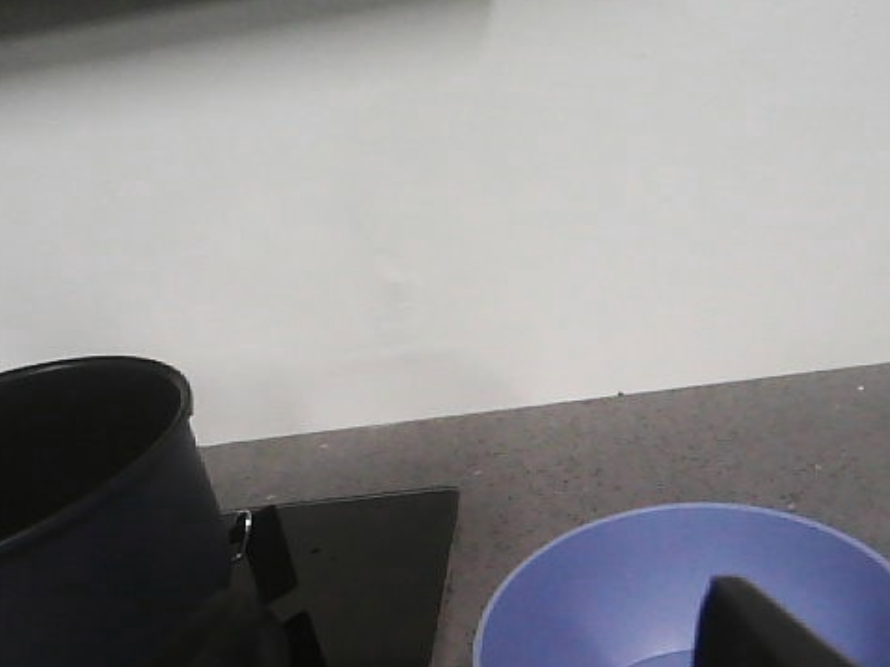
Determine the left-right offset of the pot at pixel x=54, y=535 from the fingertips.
left: 13.6 cm
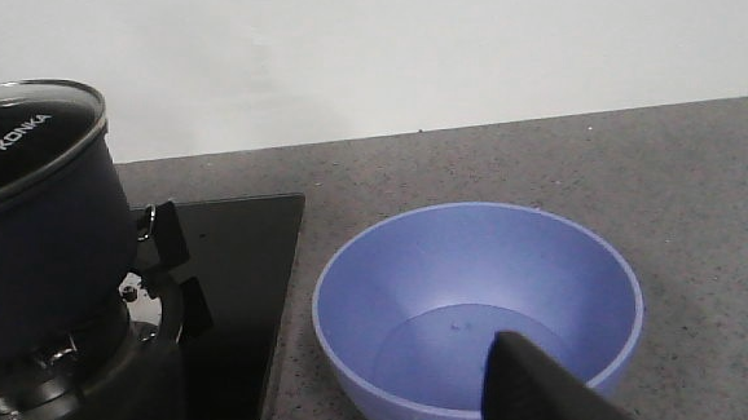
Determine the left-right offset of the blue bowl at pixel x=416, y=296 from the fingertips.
right: 4.8 cm
